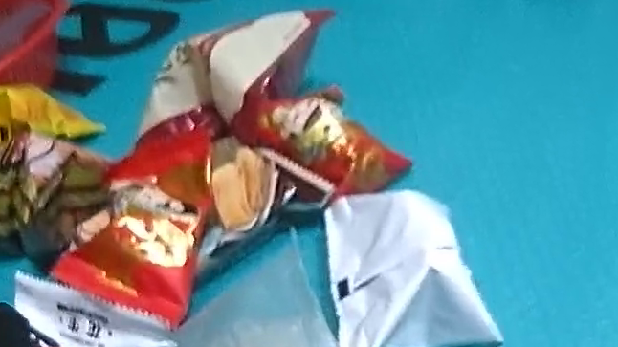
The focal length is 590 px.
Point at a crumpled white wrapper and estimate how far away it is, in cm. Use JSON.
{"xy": [411, 282], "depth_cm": 18.3}
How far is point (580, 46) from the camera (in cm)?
34.8
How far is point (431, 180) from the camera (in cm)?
26.7
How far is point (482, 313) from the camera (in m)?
0.187
